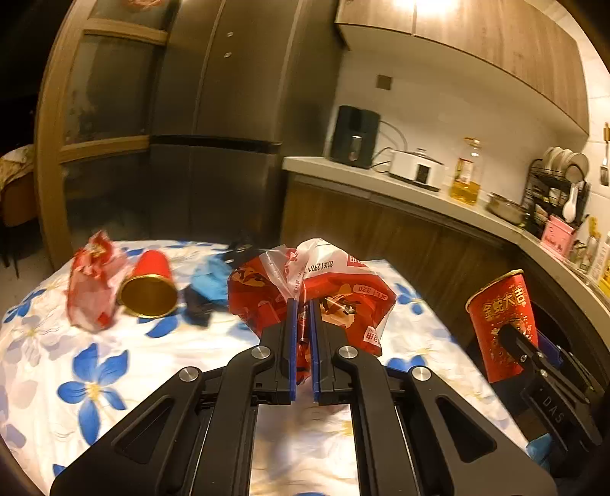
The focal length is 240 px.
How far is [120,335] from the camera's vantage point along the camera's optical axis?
196 mm

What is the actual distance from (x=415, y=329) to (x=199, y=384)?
0.36 m

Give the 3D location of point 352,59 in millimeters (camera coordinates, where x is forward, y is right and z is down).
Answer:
(1037, 287, -1127)

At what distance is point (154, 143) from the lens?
35.07 inches

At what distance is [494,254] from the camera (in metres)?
0.70

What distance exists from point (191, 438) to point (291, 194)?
0.90 metres

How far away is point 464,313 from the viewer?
830 mm

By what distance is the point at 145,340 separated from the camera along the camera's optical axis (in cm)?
20.7

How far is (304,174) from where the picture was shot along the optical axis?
855mm

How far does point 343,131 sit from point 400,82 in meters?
0.54

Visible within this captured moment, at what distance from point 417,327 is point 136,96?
1444 millimetres

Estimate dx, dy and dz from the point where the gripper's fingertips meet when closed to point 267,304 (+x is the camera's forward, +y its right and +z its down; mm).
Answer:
(4, -21, -3)

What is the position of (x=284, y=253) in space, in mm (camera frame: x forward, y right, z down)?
(137, -11, 2)

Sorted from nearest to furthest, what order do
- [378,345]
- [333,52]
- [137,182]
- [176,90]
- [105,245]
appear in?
[378,345], [105,245], [176,90], [333,52], [137,182]

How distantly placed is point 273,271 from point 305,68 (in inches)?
36.50

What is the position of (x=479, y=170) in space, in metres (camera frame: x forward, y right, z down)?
(0.880, 0.873, -0.394)

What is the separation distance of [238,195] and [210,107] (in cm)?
37.1

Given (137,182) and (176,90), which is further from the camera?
(137,182)

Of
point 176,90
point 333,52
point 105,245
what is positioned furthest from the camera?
point 333,52

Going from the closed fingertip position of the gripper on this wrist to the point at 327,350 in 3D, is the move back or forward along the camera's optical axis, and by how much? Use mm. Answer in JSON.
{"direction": "back", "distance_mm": 49}

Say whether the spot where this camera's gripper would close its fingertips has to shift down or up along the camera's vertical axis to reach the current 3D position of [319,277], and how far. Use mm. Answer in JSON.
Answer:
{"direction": "up", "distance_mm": 19}

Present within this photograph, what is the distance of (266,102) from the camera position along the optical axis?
662mm

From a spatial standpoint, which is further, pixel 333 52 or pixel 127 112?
pixel 333 52

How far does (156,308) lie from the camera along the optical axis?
252 millimetres

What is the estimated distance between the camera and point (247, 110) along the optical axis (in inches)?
27.15

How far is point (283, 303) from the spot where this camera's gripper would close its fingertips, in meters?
0.01

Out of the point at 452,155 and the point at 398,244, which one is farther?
the point at 452,155
